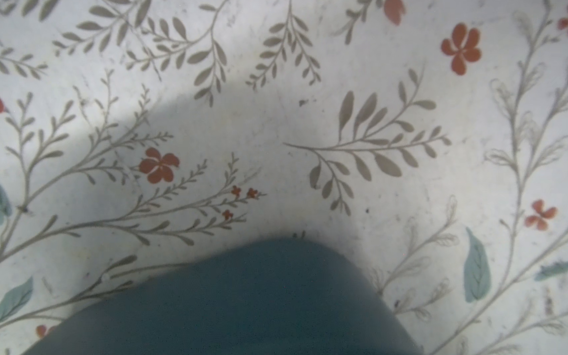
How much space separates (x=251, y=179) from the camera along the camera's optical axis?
93 mm

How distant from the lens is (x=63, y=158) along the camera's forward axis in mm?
88

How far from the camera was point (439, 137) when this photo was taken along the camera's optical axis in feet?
0.304

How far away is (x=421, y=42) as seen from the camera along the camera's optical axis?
8.5 centimetres

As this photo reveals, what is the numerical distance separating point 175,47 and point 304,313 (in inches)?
3.58

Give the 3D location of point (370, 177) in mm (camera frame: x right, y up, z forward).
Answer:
(36, 0, 94)

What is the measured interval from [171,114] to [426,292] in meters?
0.132

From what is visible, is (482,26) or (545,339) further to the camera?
(545,339)

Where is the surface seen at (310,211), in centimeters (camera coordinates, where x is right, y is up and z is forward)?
(1.1, -1.3, 9.6)

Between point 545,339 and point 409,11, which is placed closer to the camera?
point 409,11

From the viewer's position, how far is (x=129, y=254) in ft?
0.318

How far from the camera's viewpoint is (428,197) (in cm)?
9.7

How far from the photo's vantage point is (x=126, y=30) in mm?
79

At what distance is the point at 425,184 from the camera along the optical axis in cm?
9.6

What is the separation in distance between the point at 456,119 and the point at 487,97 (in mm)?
15

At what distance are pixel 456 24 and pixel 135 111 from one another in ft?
0.422

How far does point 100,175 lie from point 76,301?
5.5 centimetres

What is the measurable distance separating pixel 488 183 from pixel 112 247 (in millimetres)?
163

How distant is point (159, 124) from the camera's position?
0.284 feet

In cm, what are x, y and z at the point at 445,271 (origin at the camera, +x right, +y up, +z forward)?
(7.3, -4.0, 10.4)
